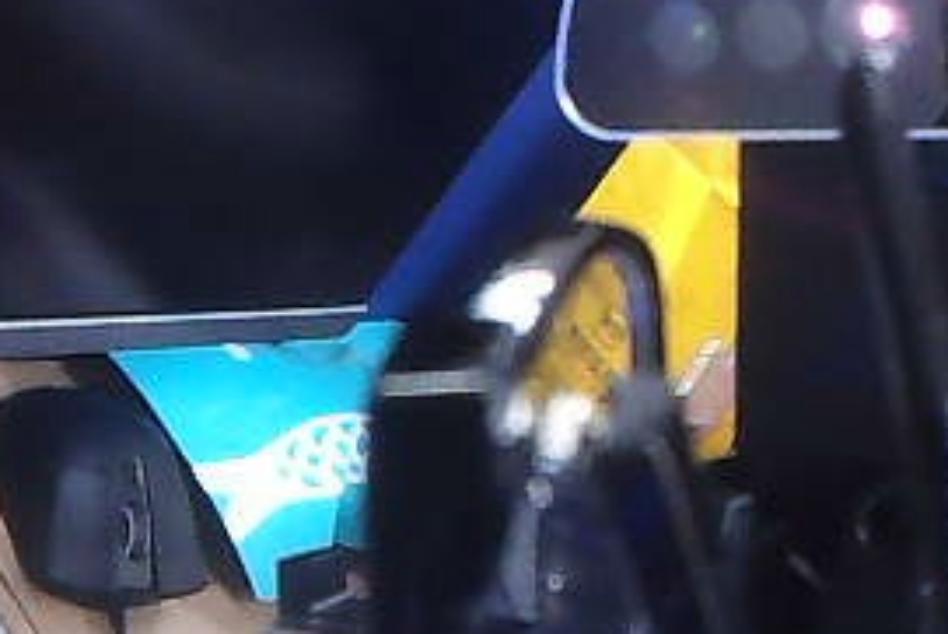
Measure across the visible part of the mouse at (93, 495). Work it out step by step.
Actual size ≈ 7.2 cm
Endpoints: (9, 524), (185, 465)
Size in pixels = √((185 - 9)² + (524 - 465)²) = 186 px
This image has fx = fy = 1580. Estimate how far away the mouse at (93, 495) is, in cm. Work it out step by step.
Depth = focal length · actual size / size in pixels = 1580 · 7.2 / 186 = 61.2 cm
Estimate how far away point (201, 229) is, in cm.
49.3
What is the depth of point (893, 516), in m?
0.173
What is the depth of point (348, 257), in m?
0.563
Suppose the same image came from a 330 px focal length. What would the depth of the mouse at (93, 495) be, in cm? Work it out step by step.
Depth = focal length · actual size / size in pixels = 330 · 7.2 / 186 = 12.8 cm
